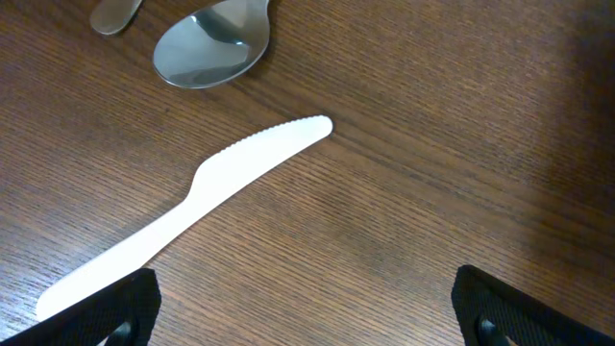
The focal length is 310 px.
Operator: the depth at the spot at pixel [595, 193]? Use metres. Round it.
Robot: roughly 0.16 metres
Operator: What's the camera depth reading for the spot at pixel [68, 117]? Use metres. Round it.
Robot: roughly 0.17 metres
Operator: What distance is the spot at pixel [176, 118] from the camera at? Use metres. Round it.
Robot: roughly 0.16 metres
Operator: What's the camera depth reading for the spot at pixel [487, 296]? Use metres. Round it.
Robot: roughly 0.08 metres
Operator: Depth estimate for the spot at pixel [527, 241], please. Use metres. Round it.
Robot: roughly 0.16 metres
